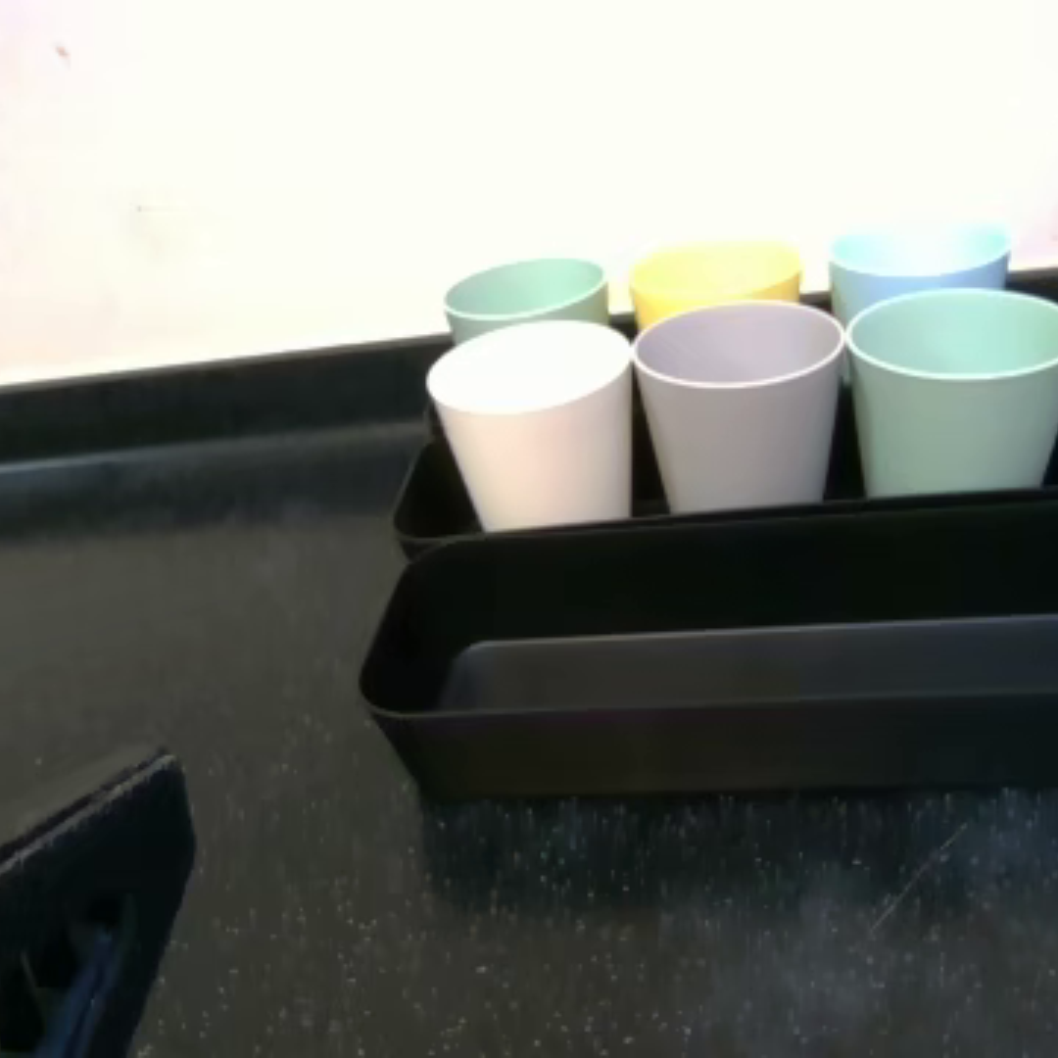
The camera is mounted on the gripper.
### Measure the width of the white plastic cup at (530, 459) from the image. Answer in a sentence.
In reality, the white plastic cup at (530, 459) is 7.0 cm wide.

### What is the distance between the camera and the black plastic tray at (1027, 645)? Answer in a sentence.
From where the picture was taken, the black plastic tray at (1027, 645) is about 32.6 cm away.

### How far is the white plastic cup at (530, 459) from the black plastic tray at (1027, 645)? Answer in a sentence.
A string stretched from the white plastic cup at (530, 459) to the black plastic tray at (1027, 645) would measure 18.5 cm.

